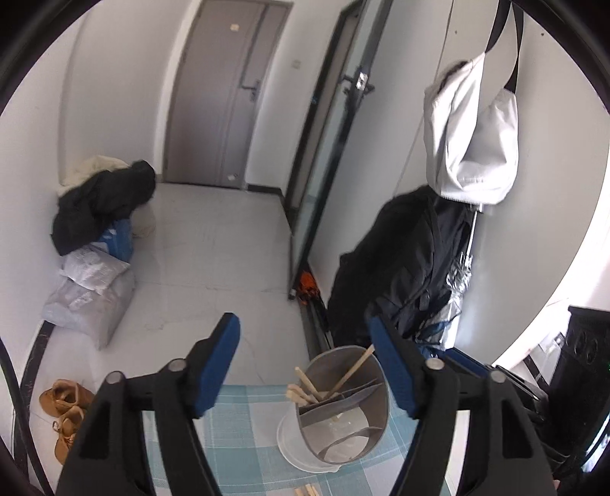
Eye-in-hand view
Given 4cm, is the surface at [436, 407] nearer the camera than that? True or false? False
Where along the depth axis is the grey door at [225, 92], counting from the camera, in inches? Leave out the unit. 64.3
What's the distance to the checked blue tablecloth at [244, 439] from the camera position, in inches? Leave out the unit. 10.0
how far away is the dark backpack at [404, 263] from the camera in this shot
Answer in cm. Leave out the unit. 39.2
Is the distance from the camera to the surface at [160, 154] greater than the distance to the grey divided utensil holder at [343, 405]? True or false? True
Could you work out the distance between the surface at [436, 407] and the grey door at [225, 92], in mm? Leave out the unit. 2345
